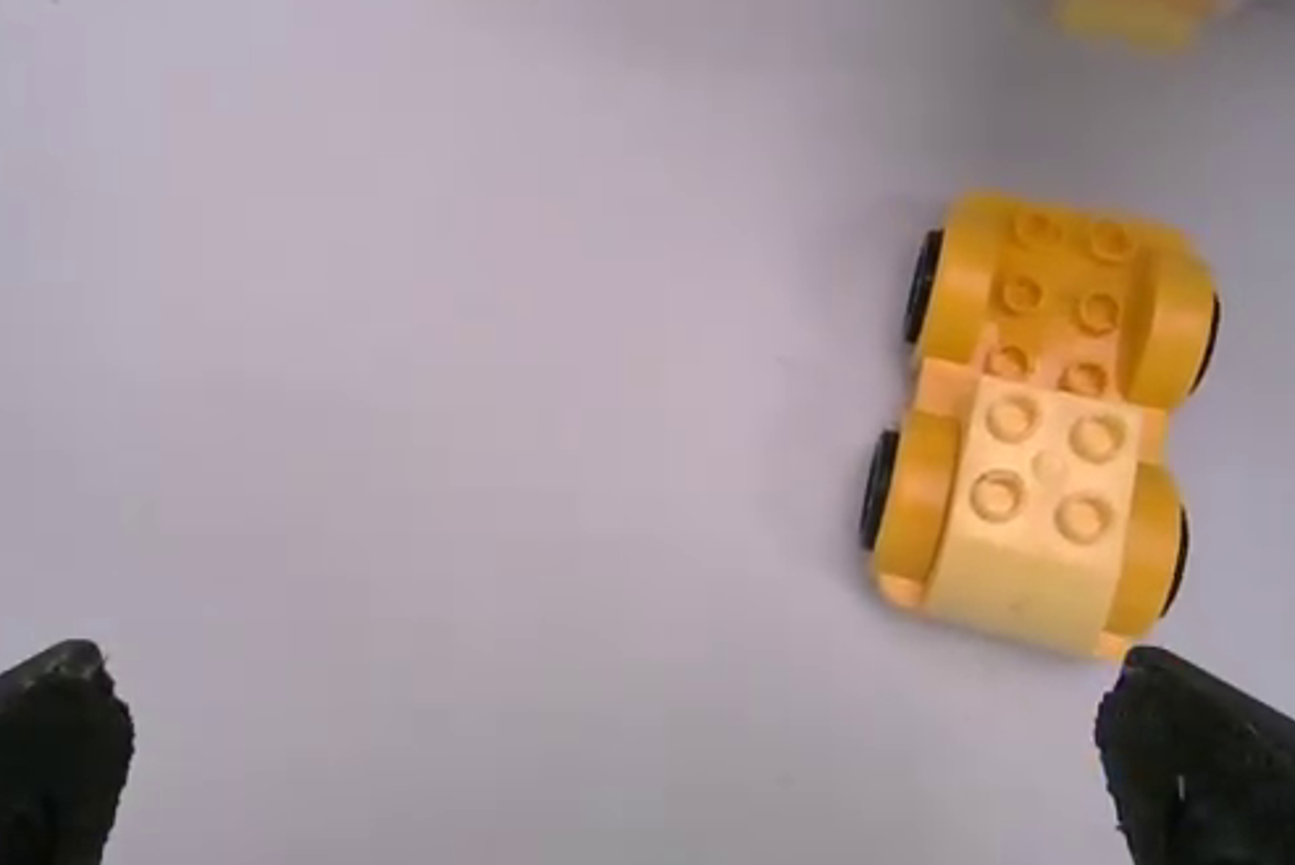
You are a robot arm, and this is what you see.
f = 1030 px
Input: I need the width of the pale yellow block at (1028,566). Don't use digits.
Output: Three centimetres
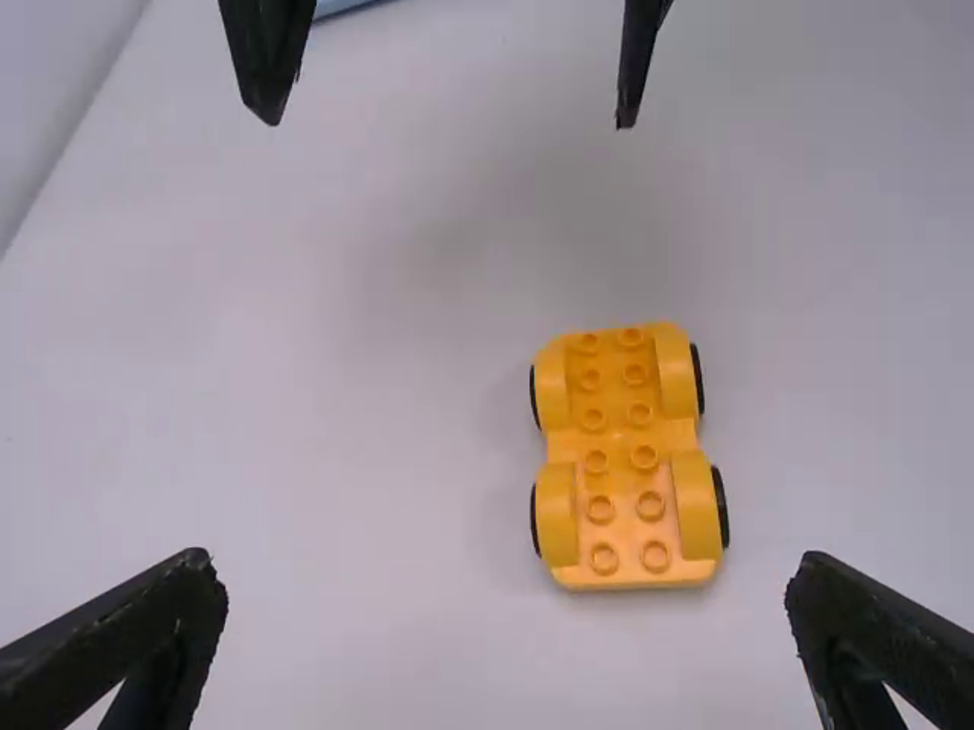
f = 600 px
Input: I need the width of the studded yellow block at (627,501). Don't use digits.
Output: Five centimetres
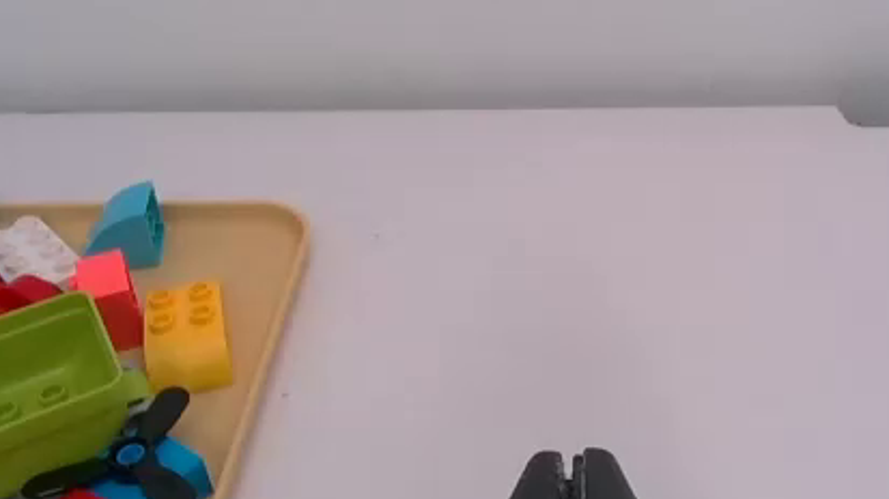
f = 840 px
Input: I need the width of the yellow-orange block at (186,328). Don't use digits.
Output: Three centimetres
